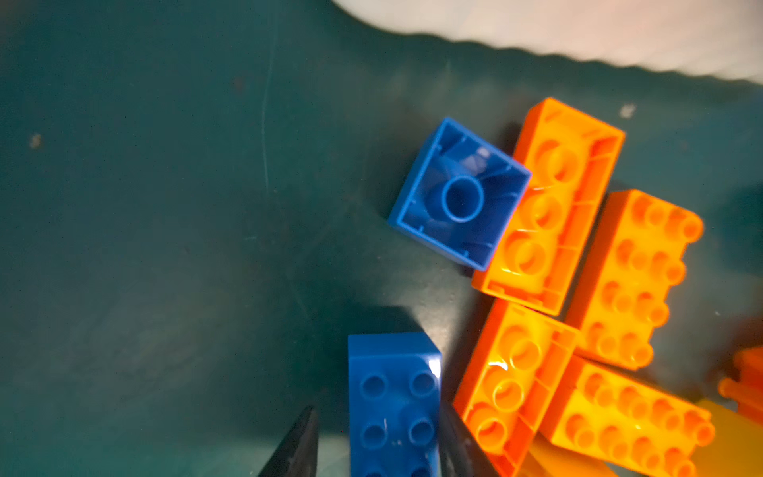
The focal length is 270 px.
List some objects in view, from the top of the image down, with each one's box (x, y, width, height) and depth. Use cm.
orange toy brick: [472, 98, 153, 218]; 9.5 cm
orange toy brick: [565, 190, 138, 180]; 10.5 cm
orange toy brick: [453, 300, 125, 177]; 10.6 cm
orange toy brick: [539, 356, 176, 121]; 10.3 cm

